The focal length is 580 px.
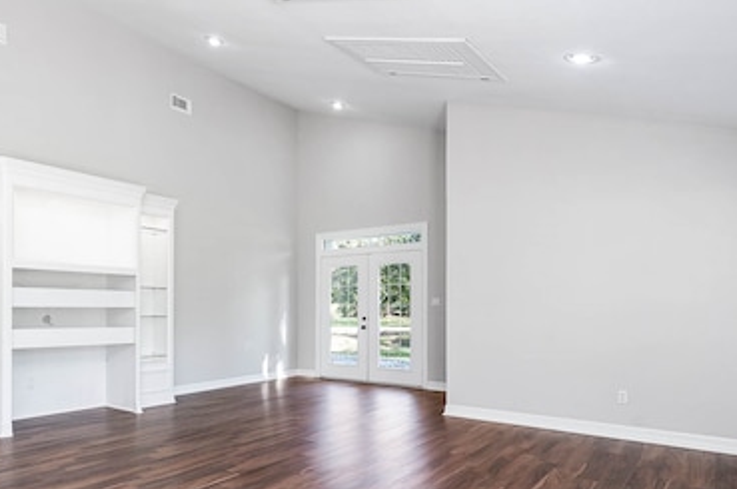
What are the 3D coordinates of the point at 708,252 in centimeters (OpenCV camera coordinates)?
(268, 10, 508)

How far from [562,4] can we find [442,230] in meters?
4.74

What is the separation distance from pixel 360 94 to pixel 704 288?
156 inches

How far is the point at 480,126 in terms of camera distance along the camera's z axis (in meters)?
6.13

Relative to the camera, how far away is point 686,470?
169 inches

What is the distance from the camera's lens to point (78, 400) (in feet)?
18.2

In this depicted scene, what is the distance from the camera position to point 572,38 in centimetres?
389

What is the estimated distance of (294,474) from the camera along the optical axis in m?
3.68

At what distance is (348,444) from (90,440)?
7.02ft

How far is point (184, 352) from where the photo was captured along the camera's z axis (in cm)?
680

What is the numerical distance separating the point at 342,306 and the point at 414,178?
2.13m

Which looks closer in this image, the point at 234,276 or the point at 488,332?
the point at 488,332

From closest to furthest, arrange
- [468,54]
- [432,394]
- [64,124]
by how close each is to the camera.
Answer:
1. [468,54]
2. [64,124]
3. [432,394]

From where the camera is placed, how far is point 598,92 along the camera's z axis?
487 centimetres

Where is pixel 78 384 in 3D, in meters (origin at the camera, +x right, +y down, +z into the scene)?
(-3.04, 1.46, 5.55)

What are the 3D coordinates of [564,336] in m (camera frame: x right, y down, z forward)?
(1.76, 0.87, 5.53)

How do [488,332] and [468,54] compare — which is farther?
[488,332]

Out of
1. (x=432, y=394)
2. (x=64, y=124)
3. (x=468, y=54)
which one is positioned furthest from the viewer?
(x=432, y=394)

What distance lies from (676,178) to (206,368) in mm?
5371

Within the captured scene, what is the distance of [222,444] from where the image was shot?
4.40 m

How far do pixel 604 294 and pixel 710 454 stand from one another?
149 centimetres

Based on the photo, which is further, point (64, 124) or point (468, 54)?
point (64, 124)

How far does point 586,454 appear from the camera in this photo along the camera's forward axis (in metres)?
4.59
